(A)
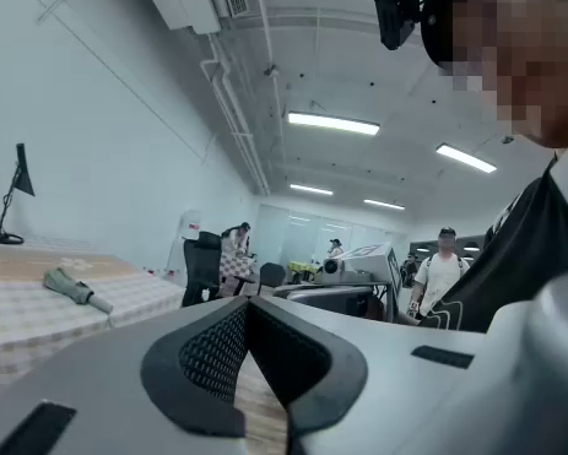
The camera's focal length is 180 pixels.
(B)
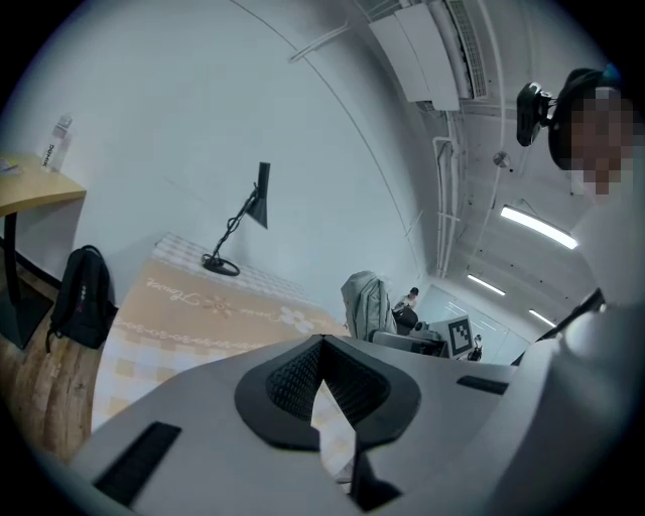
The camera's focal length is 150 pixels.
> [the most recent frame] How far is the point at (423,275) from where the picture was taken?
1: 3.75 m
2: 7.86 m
1
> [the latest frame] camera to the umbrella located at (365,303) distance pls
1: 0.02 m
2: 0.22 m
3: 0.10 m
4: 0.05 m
2
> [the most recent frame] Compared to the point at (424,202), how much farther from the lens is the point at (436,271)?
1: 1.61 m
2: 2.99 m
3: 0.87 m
1
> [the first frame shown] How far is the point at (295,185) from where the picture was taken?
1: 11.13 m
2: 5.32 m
2
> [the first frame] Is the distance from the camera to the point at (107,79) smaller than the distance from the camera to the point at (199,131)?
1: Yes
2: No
1
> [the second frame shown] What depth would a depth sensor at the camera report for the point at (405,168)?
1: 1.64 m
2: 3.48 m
1
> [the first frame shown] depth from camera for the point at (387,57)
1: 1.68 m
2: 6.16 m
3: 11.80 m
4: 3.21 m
1
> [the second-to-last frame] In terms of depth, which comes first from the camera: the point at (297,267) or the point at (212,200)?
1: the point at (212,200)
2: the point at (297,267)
1
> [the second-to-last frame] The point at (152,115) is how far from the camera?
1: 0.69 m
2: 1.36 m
2
